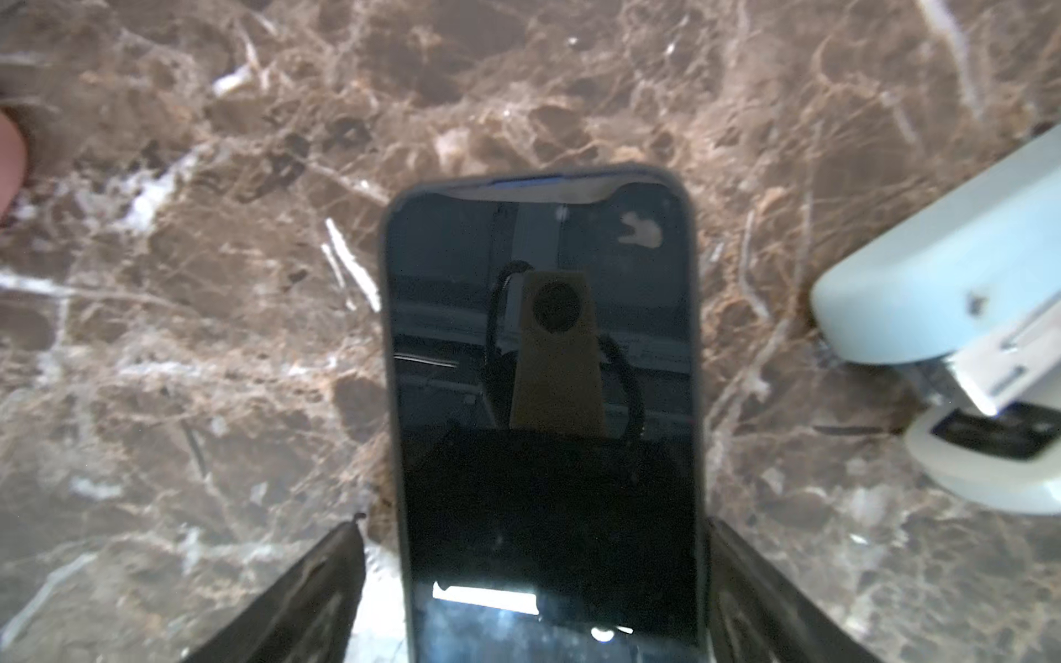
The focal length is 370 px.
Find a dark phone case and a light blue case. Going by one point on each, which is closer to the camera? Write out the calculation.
Dark phone case: at (694, 343), depth ≈ 9.4 cm
Light blue case: at (940, 310), depth ≈ 6.7 cm
Depths: 6.7 < 9.4
Closer: light blue case
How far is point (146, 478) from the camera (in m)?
0.104
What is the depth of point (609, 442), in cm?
9.5
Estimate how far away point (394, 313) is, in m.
0.097
